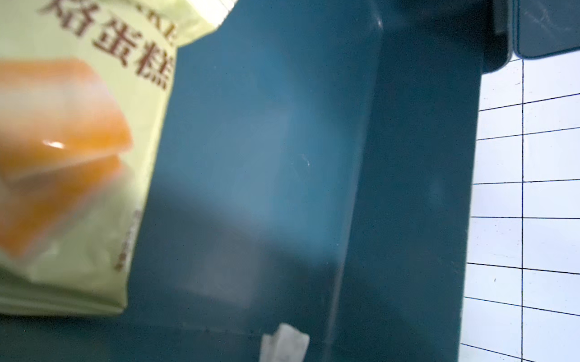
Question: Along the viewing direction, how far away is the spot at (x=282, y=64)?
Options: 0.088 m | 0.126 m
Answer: 0.126 m

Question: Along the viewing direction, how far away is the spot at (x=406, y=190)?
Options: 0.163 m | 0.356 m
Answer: 0.163 m

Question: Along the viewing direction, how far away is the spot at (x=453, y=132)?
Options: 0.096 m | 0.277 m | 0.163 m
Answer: 0.163 m

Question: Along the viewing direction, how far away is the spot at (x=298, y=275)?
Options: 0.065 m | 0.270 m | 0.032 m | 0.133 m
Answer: 0.133 m

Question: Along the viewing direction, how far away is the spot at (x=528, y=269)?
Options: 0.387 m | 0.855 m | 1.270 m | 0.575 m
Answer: 0.575 m

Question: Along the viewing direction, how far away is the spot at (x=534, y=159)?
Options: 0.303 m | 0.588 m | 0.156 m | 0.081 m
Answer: 0.588 m

